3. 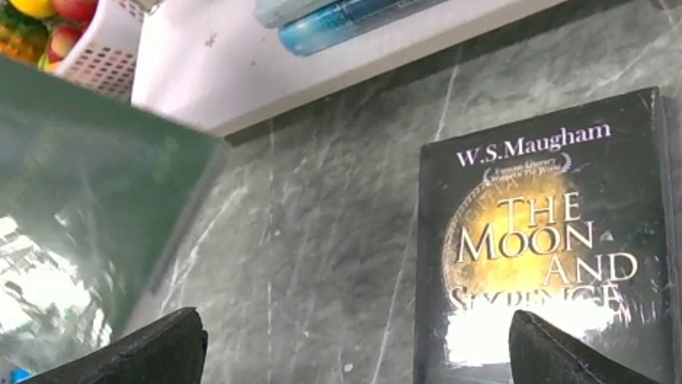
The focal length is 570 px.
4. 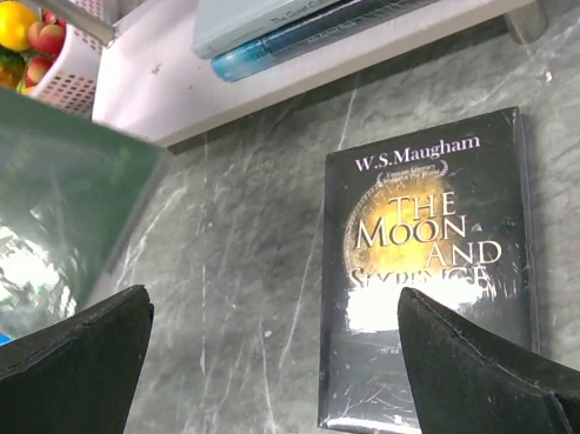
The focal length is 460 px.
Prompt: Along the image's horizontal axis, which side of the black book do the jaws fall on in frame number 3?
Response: Left

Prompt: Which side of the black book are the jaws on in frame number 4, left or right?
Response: Left

